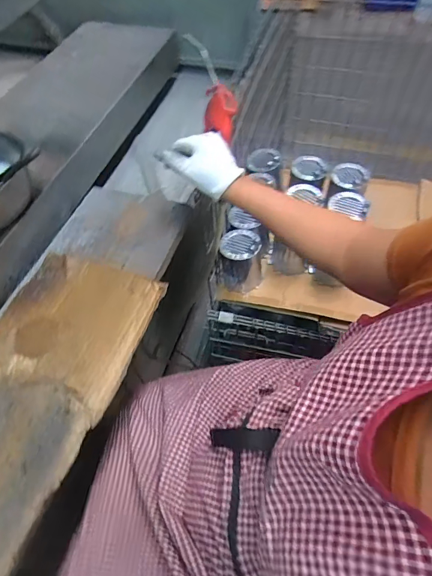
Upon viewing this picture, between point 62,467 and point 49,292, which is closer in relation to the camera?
point 62,467

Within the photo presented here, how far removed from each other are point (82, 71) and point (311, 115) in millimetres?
810

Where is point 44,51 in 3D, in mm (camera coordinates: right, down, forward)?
(-490, -673, 1055)

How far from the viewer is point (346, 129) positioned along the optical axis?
1429 mm

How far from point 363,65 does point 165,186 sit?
860mm

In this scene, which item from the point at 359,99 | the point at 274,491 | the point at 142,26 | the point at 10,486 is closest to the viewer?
the point at 274,491

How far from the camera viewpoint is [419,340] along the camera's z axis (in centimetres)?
26.3

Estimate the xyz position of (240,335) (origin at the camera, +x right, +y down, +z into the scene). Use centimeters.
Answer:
(6.0, 11.7, 91.8)

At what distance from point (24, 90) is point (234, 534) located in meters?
0.902

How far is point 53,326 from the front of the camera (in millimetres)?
518

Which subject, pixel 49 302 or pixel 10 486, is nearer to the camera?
pixel 10 486

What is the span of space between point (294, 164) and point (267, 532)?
77.8 centimetres

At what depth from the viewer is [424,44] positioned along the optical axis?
1.121 metres

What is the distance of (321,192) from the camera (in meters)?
0.812

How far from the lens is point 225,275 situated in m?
0.824

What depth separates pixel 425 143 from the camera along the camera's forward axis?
1444 mm

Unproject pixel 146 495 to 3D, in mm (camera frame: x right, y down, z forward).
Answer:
(-99, 296, 527)

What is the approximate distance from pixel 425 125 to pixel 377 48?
1.303ft

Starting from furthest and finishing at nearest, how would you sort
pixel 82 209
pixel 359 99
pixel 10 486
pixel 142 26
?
1. pixel 359 99
2. pixel 142 26
3. pixel 82 209
4. pixel 10 486

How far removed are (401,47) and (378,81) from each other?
0.123 meters

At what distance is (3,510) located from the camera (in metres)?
0.393

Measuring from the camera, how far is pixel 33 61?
42.71 inches

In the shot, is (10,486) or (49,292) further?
(49,292)
